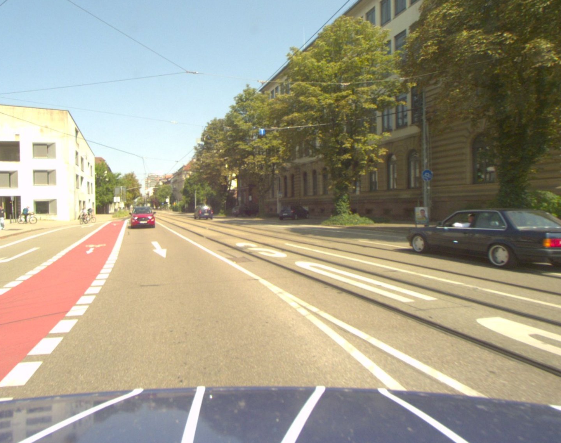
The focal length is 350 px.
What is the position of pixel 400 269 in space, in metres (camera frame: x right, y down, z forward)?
(2.74, 1.15, 9.52)

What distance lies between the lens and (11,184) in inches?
1427

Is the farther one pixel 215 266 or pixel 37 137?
pixel 37 137

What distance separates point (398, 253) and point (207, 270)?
21.8 ft

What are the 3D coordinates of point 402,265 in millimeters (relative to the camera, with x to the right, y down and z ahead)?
(2947, 1129, 10073)

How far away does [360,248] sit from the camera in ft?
44.9

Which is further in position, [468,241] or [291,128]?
[291,128]

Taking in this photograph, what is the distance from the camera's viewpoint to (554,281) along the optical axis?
855cm

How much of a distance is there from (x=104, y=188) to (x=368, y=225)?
198 feet

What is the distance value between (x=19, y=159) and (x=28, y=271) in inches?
1597

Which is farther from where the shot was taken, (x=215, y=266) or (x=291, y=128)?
(x=291, y=128)

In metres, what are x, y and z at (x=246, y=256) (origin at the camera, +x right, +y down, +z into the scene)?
(-1.19, 1.13, 11.44)

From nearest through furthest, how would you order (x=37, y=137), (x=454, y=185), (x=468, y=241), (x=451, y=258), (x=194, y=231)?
1. (x=468, y=241)
2. (x=451, y=258)
3. (x=194, y=231)
4. (x=454, y=185)
5. (x=37, y=137)

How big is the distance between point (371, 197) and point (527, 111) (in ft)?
61.3

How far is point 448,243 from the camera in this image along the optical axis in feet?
34.8

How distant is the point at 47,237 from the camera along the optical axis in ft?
60.7

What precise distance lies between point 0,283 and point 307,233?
602 inches

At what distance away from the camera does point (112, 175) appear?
70.2m

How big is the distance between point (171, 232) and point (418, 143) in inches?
755

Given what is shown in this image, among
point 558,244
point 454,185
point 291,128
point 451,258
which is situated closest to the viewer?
point 558,244

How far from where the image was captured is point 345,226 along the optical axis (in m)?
25.3

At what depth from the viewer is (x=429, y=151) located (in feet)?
86.7

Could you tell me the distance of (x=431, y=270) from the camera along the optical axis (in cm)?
952
